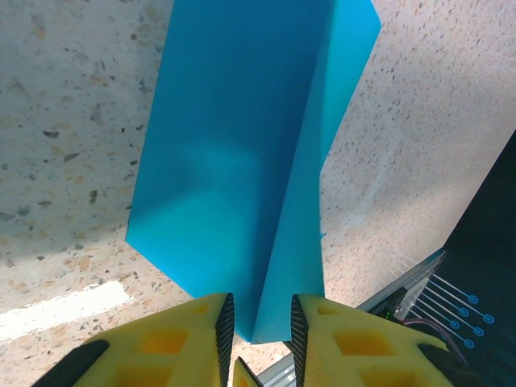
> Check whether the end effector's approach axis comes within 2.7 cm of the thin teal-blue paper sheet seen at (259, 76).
No
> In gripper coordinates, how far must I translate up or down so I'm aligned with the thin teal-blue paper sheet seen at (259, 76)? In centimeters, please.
Up 6 cm
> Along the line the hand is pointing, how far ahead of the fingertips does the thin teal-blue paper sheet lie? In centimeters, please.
4 cm
